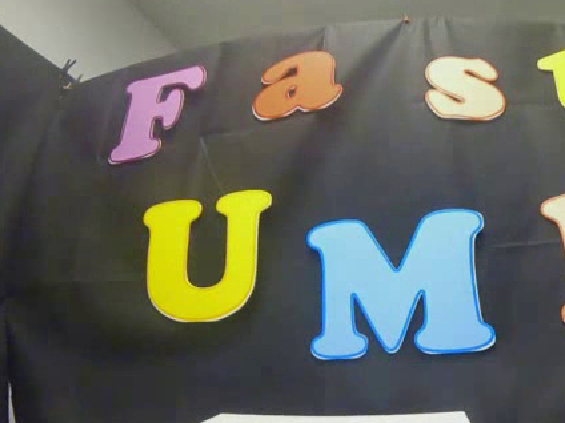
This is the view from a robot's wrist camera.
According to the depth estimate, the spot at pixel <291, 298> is 33.3 in from the camera.
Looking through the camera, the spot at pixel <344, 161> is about 37.0 in away.
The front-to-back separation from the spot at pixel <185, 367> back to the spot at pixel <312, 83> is 8.8 in.
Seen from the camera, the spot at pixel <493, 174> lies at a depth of 31.7 in.
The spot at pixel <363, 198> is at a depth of 34.8 in.
